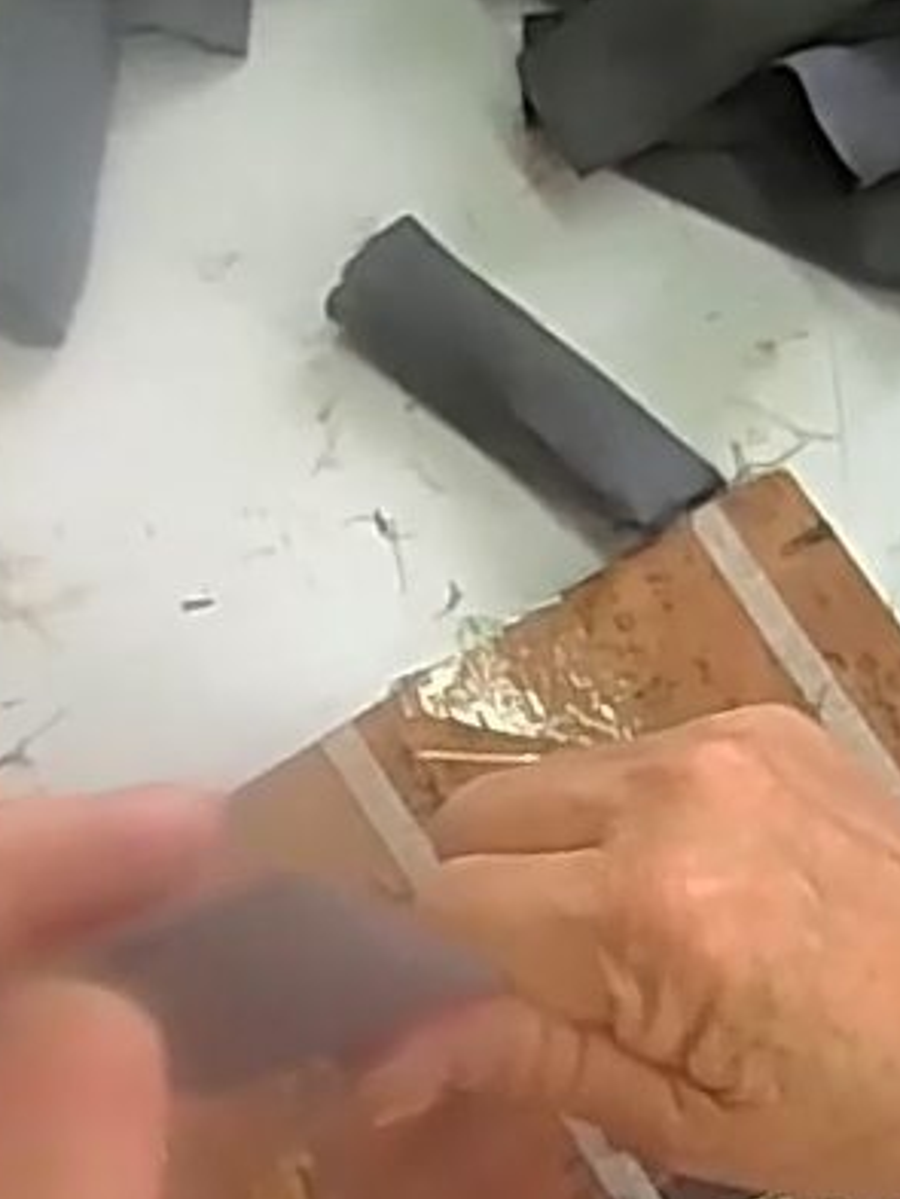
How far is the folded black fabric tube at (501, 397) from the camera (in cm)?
44.3
